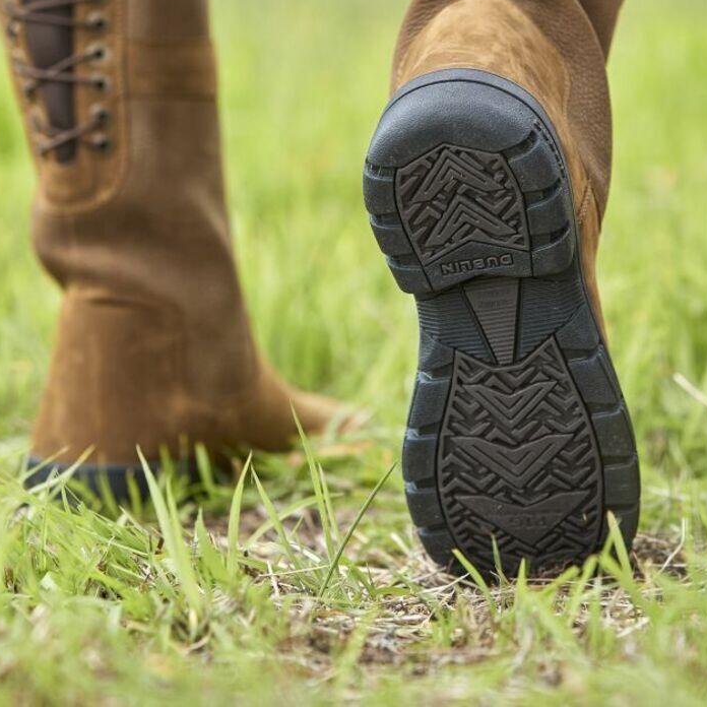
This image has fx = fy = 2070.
Estimate the distance from the camera to the black rubber sole at pixel 498,333. A rough figure will do.
888 mm.
